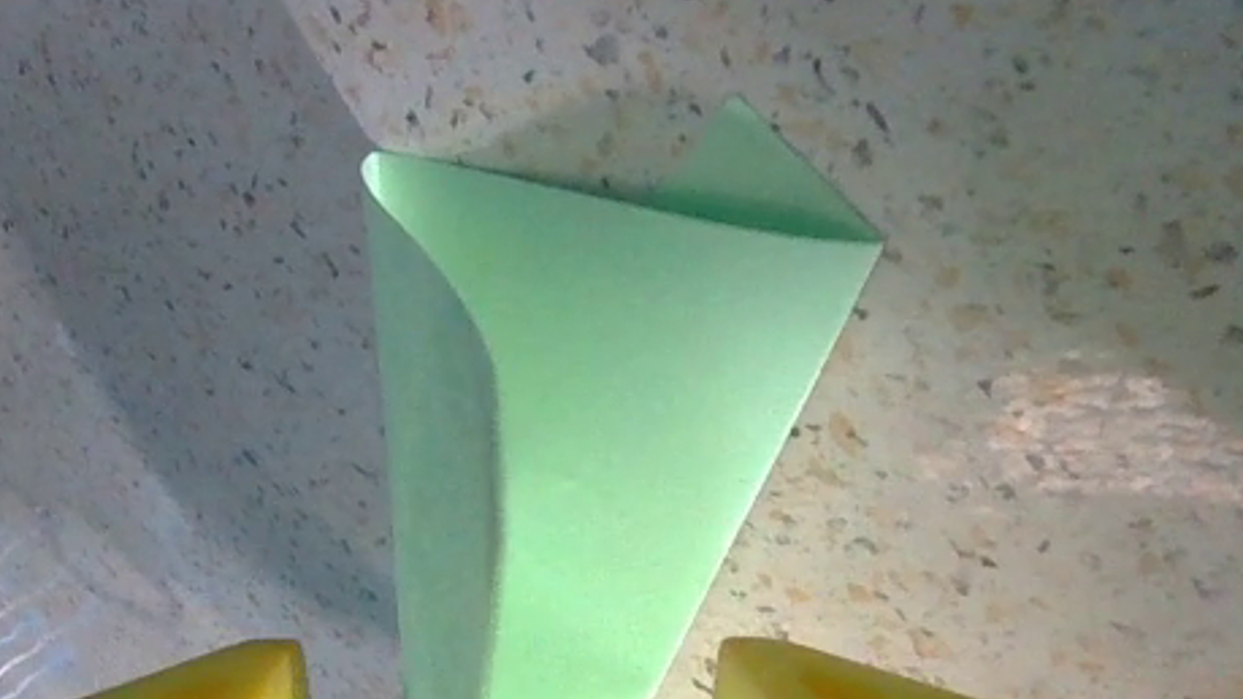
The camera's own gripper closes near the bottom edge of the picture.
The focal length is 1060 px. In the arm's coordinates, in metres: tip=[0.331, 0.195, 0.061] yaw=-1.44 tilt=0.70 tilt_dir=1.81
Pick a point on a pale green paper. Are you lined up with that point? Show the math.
Pale green paper: pixel (602, 367)
Where the gripper would land if it went straight down: (779, 421)
Offset right in the image ≈ -0.021 m
Offset up in the image ≈ 0.004 m
Image right, in the arm's axes = (cos(yaw), sin(yaw)) = (cos(-1.44), sin(-1.44)) = (0.130, -0.991)
Image up, in the arm's axes = (-sin(yaw), cos(yaw)) = (0.991, 0.130)
Move = offset right × image right + offset up × image up = -0.021 × (0.130, -0.991) + 0.004 × (0.991, 0.130) = (0.001, 0.021) m
New position = tip + move = (0.331, 0.195) + (0.001, 0.021) = (0.332, 0.216) m
Distance to move = √(0.001² + 0.021²) = 0.021 m
Lined up (within 0.02 m)? 0.021 ≥ 0.02, so no
